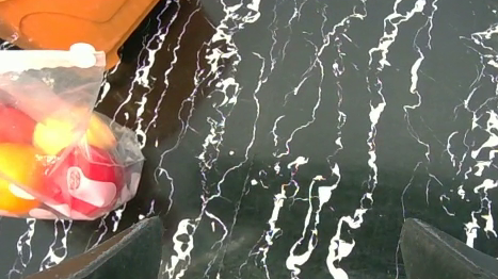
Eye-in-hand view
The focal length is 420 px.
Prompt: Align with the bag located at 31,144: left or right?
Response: Left.

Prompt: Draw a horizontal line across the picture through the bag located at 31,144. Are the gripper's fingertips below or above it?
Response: Below.

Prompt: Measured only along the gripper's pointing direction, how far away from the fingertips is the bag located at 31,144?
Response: 17.6 cm.

